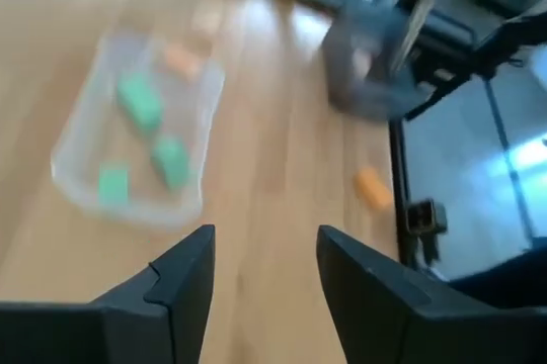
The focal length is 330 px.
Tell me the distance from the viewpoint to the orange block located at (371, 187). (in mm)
494 mm
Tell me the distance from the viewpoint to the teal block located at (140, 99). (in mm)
396 mm
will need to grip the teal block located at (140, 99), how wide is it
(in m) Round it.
0.04 m
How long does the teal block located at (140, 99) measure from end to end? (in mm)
73 mm
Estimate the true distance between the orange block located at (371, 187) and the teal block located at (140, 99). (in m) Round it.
0.35 m
